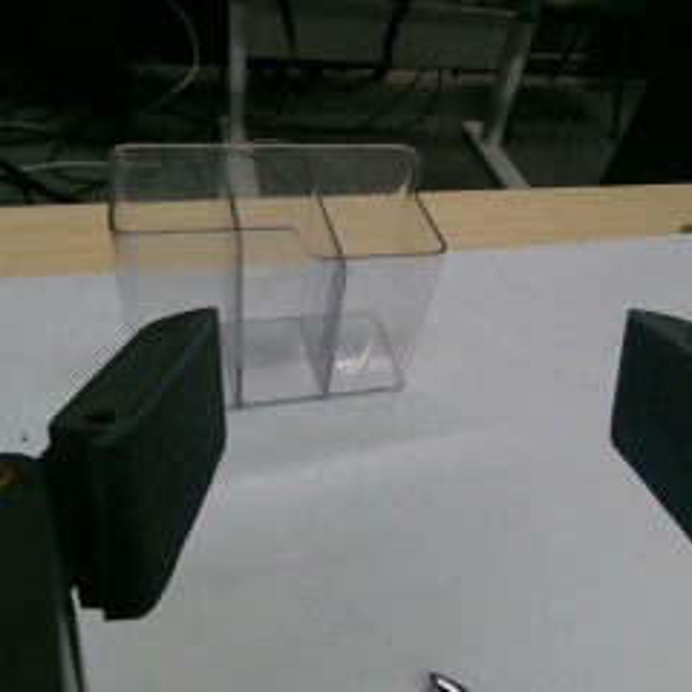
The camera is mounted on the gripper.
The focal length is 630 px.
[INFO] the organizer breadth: 12.4 centimeters
